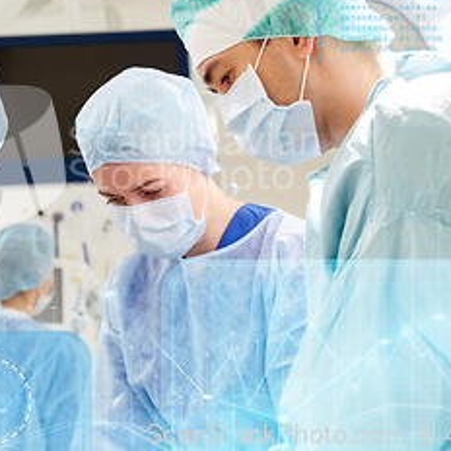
how wide would u say the surgical face mask at column 269, row 121 is 0.15 m.
I want to know how far the surgical face mask at column 269, row 121 is from the camera. 1.54 m.
